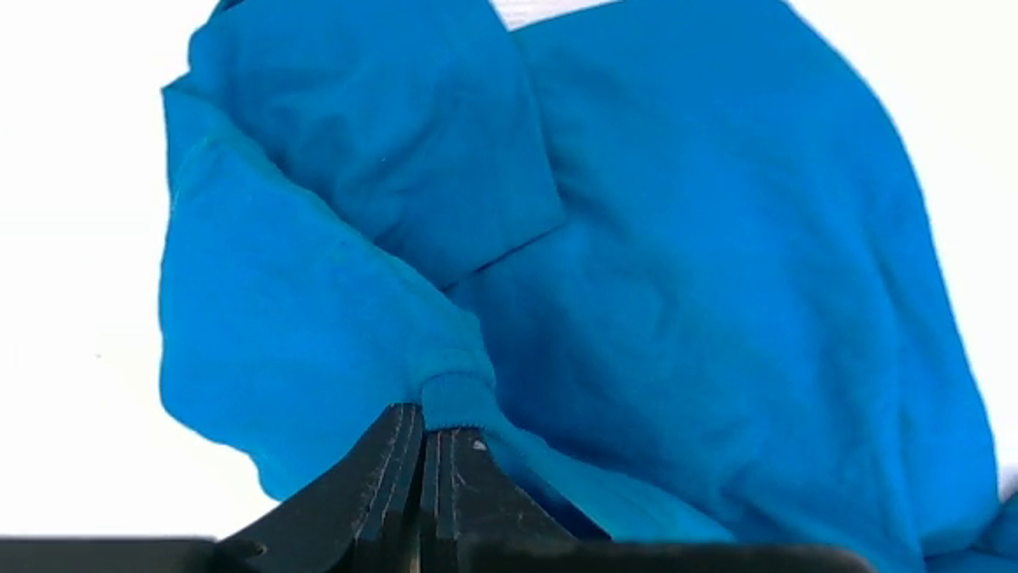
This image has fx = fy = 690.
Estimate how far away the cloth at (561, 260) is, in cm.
26.2
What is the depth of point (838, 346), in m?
0.259
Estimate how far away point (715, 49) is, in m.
0.239
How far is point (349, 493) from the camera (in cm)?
9.4
